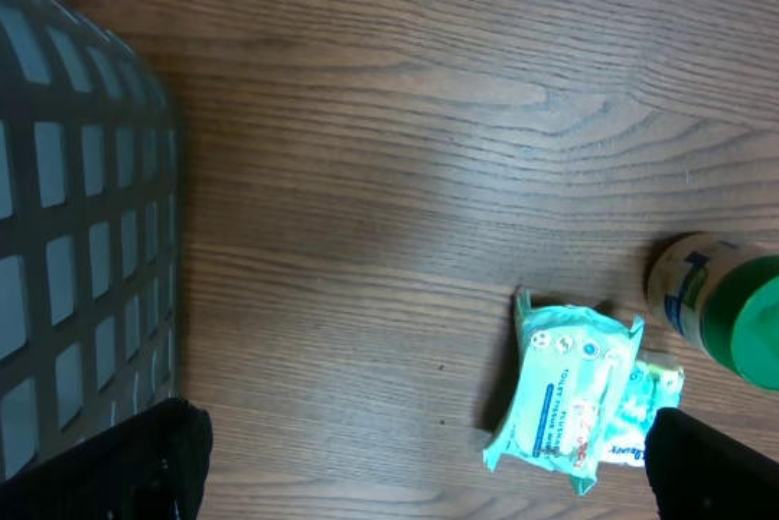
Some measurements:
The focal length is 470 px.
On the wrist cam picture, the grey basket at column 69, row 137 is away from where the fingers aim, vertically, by 4.4 cm up.
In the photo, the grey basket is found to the left of the gripper.
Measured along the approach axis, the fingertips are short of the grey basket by 7.1 cm.
